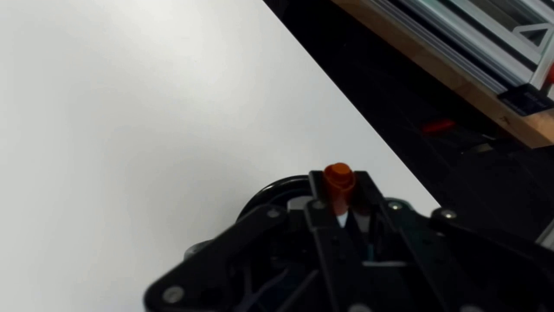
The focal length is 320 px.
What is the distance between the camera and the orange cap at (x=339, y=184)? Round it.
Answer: About 15 cm.
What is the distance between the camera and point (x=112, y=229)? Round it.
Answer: About 27 cm.
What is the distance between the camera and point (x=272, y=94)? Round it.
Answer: About 31 cm.
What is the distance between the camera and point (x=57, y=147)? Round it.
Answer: About 27 cm.
